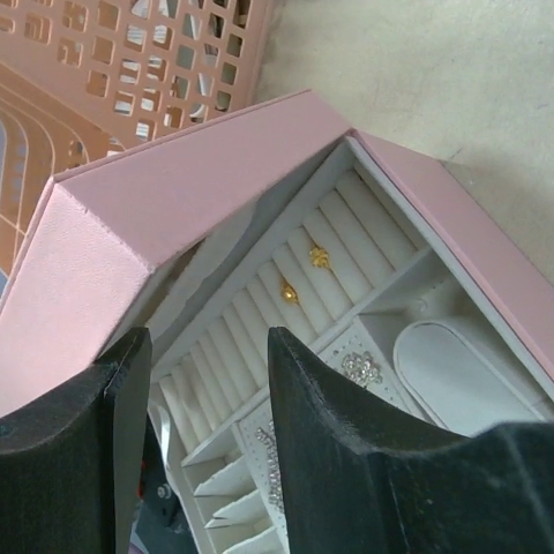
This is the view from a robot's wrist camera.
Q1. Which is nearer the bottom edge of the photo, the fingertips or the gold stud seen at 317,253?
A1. The fingertips.

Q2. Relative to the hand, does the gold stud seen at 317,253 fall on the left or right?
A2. Right.

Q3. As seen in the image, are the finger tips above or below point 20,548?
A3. Above.

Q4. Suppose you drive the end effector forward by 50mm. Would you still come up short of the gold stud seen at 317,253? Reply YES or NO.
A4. YES.

